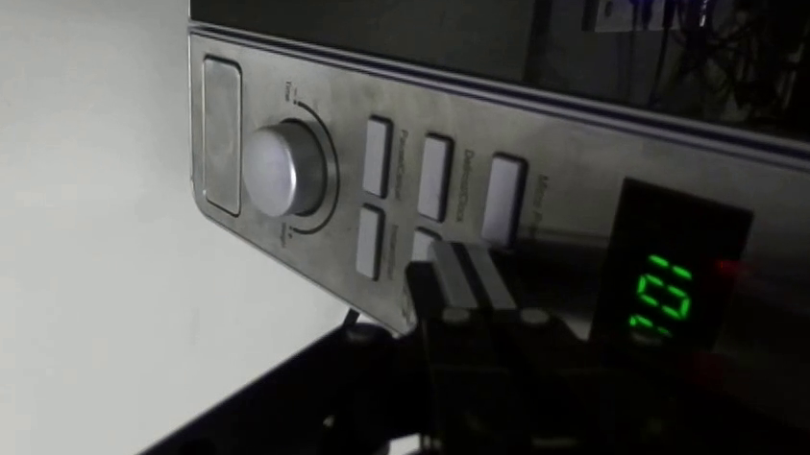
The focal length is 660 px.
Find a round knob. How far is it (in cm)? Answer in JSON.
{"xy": [282, 169], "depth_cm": 20.9}
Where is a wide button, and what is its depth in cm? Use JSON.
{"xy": [504, 199], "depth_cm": 15.9}
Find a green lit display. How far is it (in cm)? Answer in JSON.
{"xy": [670, 279], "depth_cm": 13.3}
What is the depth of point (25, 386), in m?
0.28
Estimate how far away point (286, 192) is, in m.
0.21
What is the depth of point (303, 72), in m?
0.21
